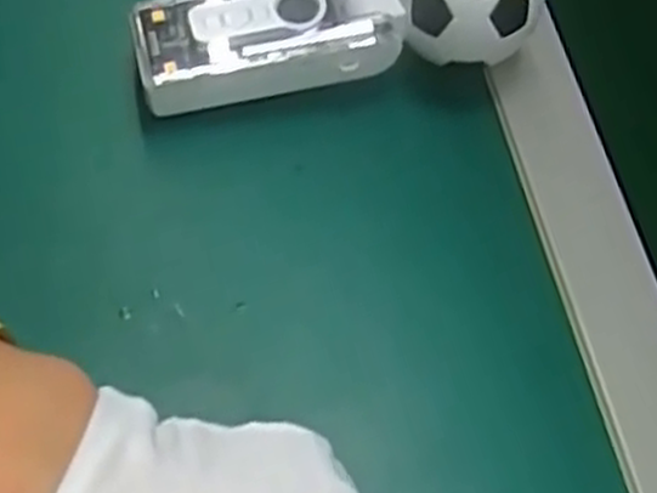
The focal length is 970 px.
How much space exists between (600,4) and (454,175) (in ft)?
0.45

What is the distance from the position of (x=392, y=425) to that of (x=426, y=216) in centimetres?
15.5

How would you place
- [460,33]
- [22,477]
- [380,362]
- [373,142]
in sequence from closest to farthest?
[22,477] < [460,33] < [373,142] < [380,362]

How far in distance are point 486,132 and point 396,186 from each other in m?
0.06

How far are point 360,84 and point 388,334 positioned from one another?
0.608ft

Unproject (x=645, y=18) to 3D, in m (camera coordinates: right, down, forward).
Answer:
(0.171, -0.123, 0.528)

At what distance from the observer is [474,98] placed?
0.43m

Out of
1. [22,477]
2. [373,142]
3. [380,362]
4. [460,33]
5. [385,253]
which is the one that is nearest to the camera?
[22,477]

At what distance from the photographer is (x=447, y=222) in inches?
19.79

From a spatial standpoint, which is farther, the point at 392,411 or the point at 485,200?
the point at 392,411

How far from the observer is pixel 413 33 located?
40.7 centimetres

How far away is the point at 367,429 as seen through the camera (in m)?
0.60

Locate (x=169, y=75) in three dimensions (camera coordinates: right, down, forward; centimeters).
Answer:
(-6.3, -6.8, 38.2)

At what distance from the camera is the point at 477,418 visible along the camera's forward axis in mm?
573

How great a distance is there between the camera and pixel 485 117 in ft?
1.47

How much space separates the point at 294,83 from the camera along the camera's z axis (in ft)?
1.31

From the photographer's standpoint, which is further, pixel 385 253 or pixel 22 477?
pixel 385 253

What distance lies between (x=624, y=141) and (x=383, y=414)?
0.699 ft

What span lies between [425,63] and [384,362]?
0.22 m

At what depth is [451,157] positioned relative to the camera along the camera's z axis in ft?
1.54

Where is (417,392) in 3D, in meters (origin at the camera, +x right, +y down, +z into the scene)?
(0.052, 0.087, 0.582)

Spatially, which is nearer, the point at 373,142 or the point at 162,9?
the point at 162,9

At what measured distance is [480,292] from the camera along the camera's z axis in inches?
20.95
